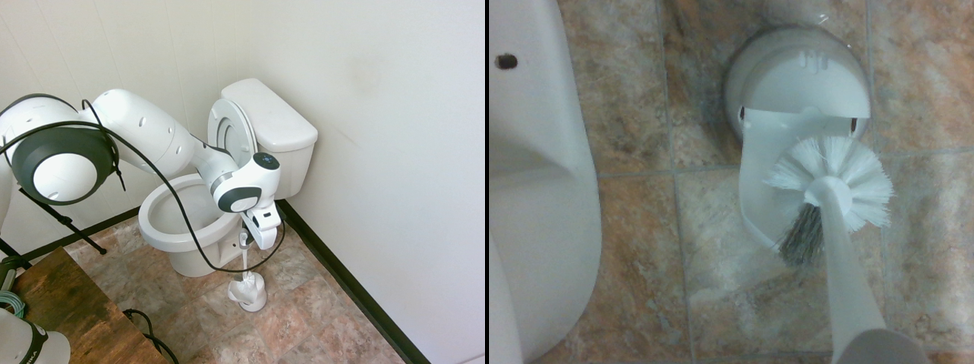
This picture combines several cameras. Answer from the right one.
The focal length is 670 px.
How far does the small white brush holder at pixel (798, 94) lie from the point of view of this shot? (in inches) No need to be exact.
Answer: ~18 in.
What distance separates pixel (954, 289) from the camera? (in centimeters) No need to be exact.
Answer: ~65 cm.
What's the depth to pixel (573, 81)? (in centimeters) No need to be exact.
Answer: ~63 cm.
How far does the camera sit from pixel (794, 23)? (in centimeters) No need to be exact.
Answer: ~61 cm.
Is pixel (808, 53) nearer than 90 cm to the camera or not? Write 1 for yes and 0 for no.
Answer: 1
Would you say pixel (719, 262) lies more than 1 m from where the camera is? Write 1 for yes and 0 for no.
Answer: 0
